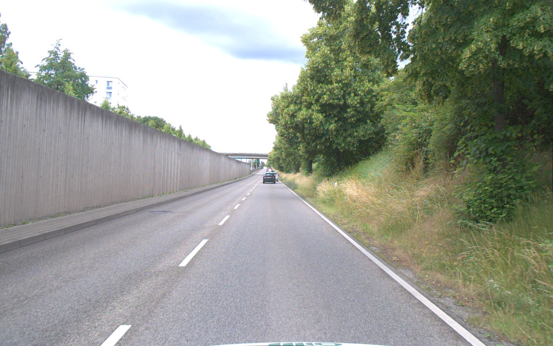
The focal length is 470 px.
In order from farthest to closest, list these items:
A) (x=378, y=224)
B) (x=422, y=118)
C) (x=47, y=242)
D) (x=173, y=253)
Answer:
1. (x=422, y=118)
2. (x=378, y=224)
3. (x=47, y=242)
4. (x=173, y=253)

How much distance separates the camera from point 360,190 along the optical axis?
15.3 meters

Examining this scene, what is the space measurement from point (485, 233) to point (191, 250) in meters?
5.35

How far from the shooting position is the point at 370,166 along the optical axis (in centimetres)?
2251

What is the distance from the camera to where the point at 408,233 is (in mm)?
10526

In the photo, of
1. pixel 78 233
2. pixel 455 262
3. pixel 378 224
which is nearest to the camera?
pixel 455 262

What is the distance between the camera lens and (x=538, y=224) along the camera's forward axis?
713 centimetres

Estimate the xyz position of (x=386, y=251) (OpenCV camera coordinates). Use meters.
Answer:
(2.10, 1.53, 9.22)

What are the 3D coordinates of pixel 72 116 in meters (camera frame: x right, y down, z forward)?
(-6.10, -1.48, 13.59)

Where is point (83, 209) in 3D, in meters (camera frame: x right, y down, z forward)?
(-6.23, 1.18, 14.67)

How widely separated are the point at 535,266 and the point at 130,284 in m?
5.22

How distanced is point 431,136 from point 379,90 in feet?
33.7

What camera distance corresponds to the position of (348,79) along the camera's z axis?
1033 inches

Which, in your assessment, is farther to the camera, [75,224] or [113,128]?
[113,128]

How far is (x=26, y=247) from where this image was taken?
30.3 feet

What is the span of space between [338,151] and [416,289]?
22966mm

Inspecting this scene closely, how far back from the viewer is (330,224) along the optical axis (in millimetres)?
13896

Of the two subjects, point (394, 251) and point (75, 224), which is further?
point (75, 224)

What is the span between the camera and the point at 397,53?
9.16 meters

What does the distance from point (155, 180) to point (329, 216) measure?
11.1m

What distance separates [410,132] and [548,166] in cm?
807

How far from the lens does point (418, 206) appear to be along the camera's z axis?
38.3 ft

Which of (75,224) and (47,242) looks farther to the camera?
(75,224)
